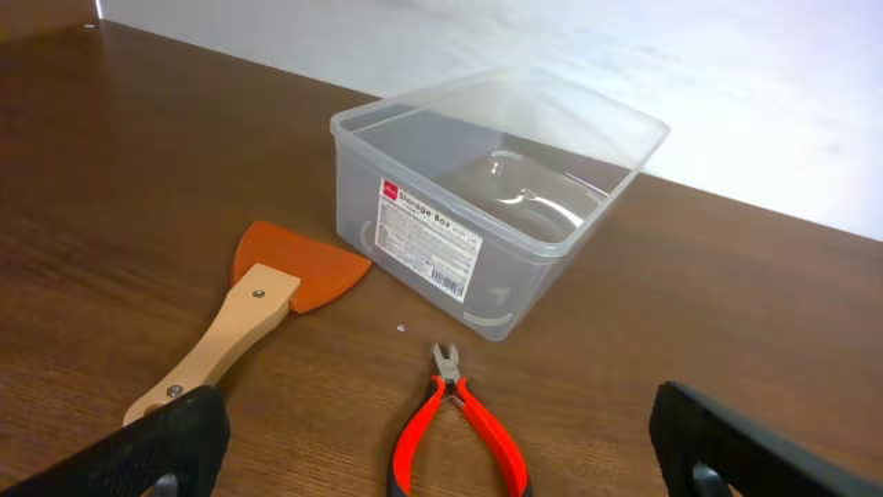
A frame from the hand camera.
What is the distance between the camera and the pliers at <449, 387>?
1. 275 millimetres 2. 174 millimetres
1. 275 millimetres
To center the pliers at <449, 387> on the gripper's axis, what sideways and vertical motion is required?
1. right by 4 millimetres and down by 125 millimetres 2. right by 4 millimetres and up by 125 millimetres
1. right by 4 millimetres and down by 125 millimetres
